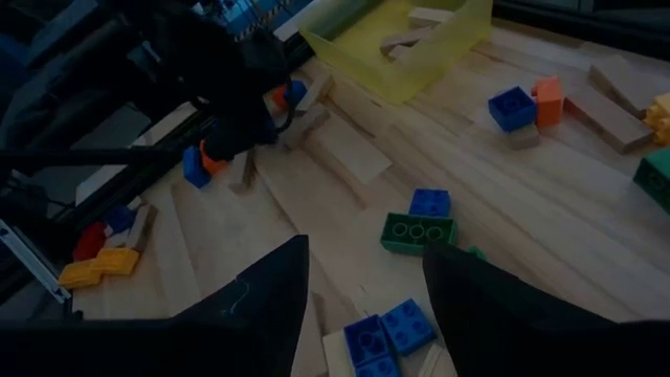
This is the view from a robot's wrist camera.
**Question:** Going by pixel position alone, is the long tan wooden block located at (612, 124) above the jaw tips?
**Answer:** Yes.

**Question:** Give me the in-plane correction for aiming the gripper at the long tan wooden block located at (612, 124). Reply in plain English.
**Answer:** Getting the TCP in line with the long tan wooden block located at (612, 124) takes 23.3 cm right and 0.5 cm up.

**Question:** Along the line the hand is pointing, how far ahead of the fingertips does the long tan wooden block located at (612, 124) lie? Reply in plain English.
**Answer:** The along-axis distance from the fingertips to the long tan wooden block located at (612, 124) works out to 20.8 cm.

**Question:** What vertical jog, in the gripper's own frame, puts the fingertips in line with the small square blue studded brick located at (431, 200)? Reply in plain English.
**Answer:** The TCP, moving up or down in the gripper's frame to center on the small square blue studded brick located at (431, 200), needs to go 6.7 cm down.

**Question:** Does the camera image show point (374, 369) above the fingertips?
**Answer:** No.

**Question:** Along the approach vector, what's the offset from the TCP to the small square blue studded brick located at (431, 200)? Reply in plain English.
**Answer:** For the fingertips to be even with the small square blue studded brick located at (431, 200), the arm must advance 20.4 cm.

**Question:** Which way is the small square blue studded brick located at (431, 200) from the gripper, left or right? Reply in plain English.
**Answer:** In the photo, the small square blue studded brick located at (431, 200) is found to the right of the gripper.

